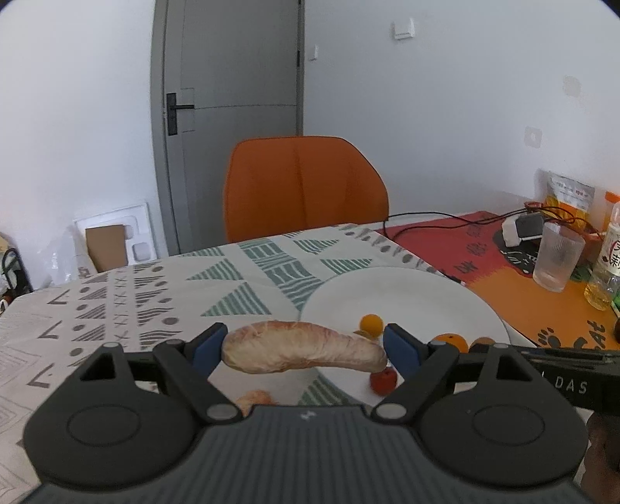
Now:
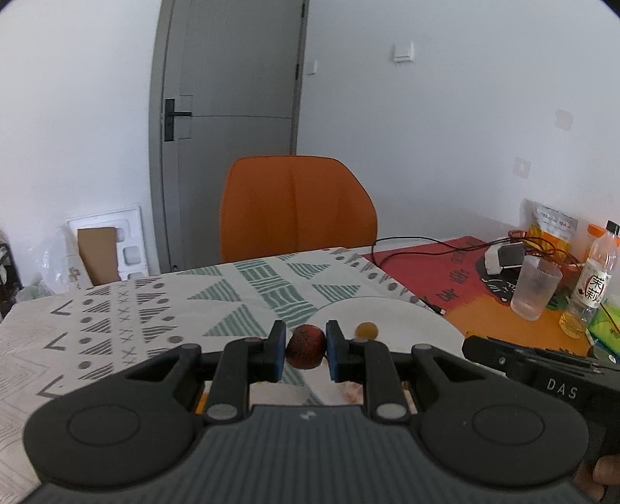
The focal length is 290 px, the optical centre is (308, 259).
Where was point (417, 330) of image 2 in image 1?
[436, 301]
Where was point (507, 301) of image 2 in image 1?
[528, 272]
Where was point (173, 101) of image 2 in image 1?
[174, 95]
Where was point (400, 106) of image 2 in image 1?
[404, 84]
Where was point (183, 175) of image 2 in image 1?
[189, 168]
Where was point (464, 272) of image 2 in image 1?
[481, 244]
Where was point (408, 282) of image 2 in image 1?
[424, 255]
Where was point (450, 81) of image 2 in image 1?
[453, 54]
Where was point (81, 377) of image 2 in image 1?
[72, 363]
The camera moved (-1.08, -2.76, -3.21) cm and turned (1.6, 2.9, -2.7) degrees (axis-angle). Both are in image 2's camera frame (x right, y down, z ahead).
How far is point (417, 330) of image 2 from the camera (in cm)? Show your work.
Match in image 1: (436, 301)
Lens distortion: too large to triangulate
Depth by eye ≈ 34.0 cm
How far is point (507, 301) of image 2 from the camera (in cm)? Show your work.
Match in image 1: (528, 272)
Lens distortion: too large to triangulate
Depth by eye ≈ 46.4 cm
